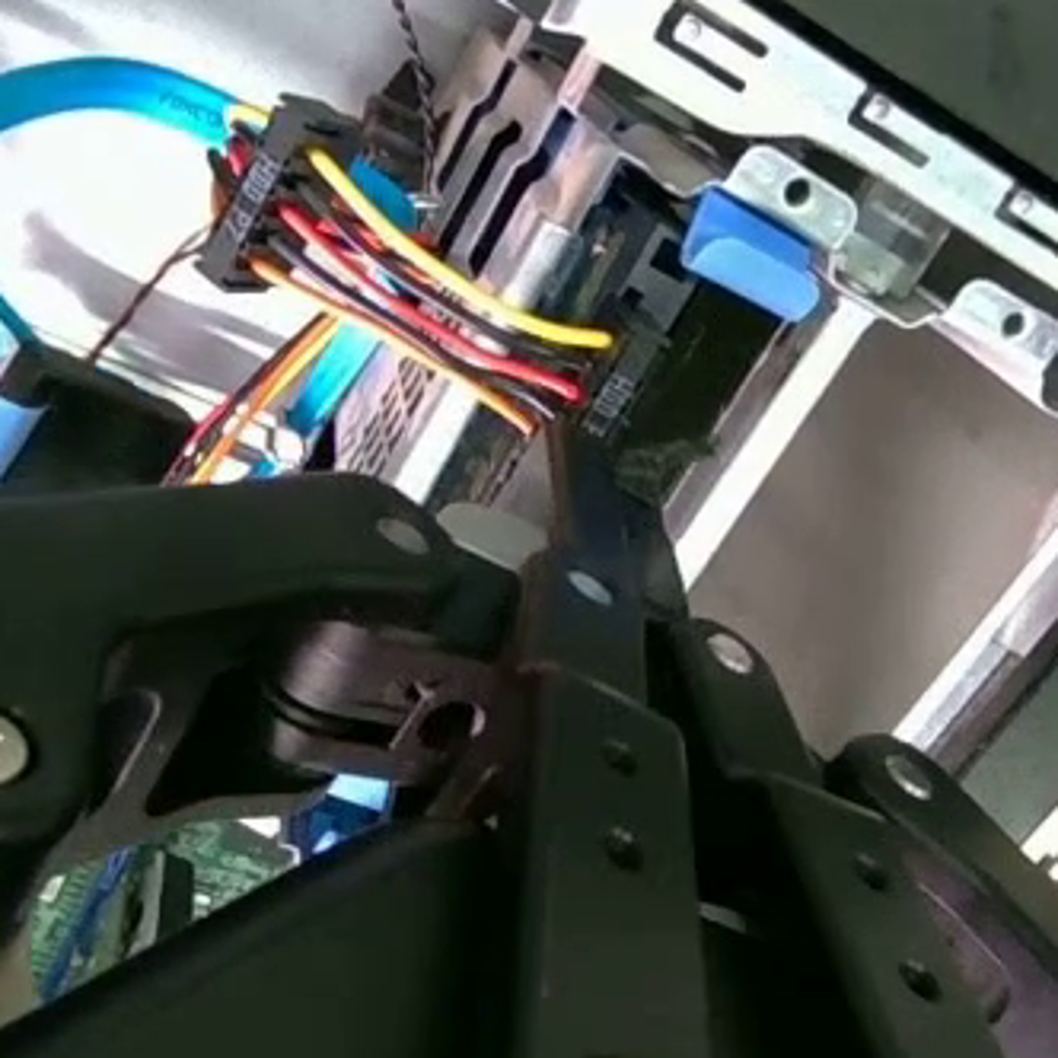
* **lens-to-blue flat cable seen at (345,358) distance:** 24 centimetres
